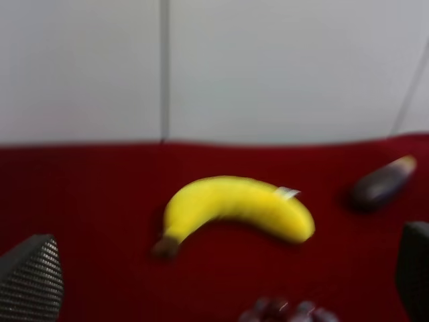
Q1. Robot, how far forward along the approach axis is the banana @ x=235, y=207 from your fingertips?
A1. About 0.316m.

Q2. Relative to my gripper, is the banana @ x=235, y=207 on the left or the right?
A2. Right, judging by the image.

